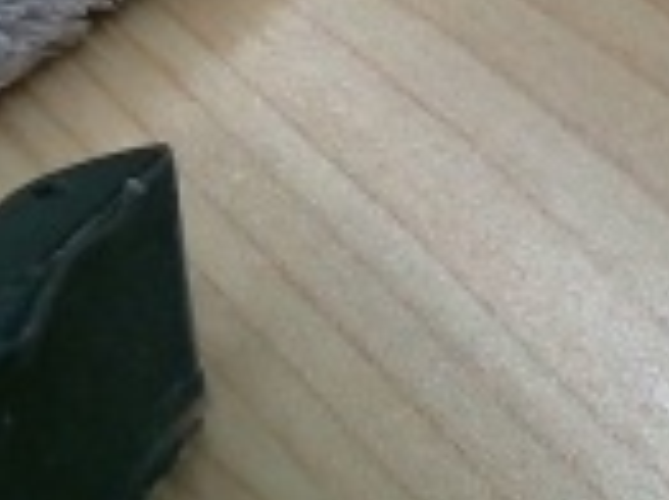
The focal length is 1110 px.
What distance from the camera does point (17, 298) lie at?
0.07m

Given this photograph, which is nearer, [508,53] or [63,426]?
[63,426]

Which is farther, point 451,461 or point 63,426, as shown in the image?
point 451,461

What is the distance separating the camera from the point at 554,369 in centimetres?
10.0

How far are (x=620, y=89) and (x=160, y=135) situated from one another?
0.05 meters

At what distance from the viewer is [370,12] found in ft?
0.39

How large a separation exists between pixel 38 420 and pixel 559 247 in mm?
50

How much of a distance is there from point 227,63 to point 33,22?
1.9cm

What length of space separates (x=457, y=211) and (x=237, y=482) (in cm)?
3.1

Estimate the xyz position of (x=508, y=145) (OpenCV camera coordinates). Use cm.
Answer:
(1.7, -1.0, 10.9)

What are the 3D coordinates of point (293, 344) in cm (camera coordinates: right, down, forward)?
(-0.3, 0.8, 10.6)

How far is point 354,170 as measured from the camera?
0.11m

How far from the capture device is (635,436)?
0.317 ft

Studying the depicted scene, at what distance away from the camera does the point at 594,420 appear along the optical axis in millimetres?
98

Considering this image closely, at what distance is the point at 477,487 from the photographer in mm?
98

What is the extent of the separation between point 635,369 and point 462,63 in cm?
3.6

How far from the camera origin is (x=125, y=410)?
0.271 feet

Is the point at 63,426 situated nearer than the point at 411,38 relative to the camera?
Yes

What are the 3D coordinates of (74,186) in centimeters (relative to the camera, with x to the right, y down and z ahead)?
(-1.8, -0.5, 8.5)

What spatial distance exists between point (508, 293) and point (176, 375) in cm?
3.0

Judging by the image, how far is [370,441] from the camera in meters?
0.10
